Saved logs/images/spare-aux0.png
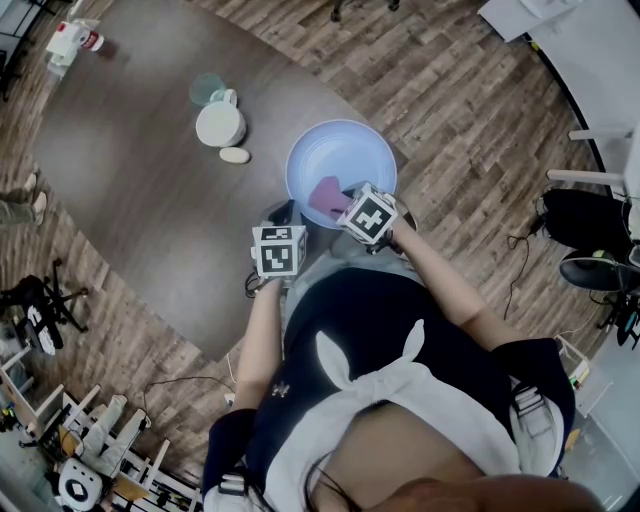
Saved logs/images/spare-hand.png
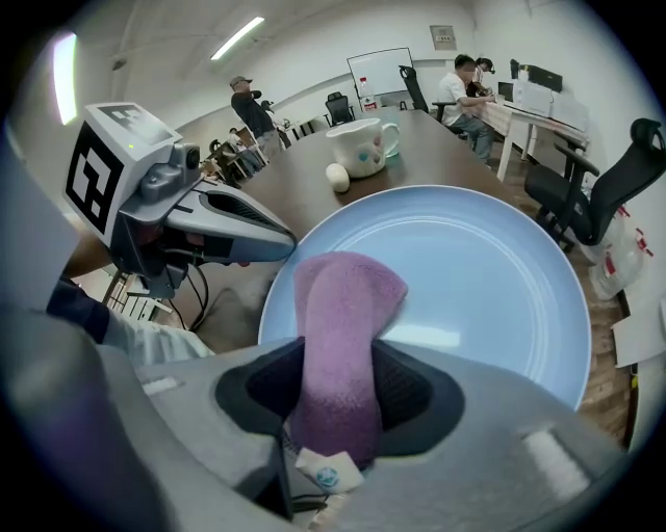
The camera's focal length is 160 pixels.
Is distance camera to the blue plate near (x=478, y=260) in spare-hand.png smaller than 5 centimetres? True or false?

false

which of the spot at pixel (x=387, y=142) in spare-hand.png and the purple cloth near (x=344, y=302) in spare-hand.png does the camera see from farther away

the spot at pixel (x=387, y=142) in spare-hand.png

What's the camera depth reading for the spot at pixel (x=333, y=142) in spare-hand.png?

22.6 centimetres

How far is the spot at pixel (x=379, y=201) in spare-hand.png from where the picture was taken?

16.5 centimetres

